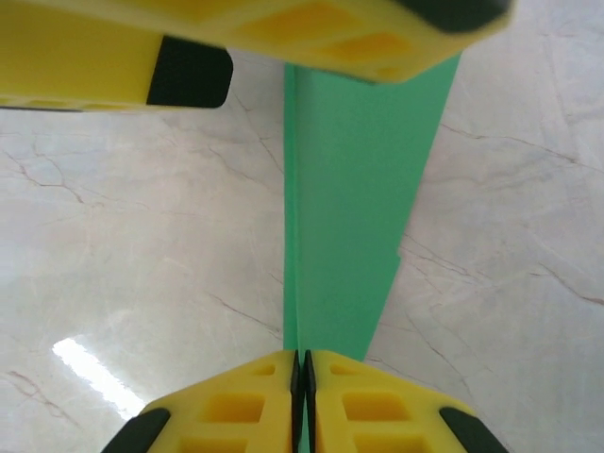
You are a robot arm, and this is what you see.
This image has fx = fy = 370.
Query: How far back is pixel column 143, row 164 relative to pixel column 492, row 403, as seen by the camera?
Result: 2.7 cm
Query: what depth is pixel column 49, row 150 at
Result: 15.4 cm
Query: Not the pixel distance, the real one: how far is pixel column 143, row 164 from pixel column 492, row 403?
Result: 15.6 cm
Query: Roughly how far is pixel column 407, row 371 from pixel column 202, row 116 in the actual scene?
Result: 12.6 cm
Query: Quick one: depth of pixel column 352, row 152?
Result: 15.0 cm
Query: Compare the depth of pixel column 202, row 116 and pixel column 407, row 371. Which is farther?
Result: pixel column 202, row 116
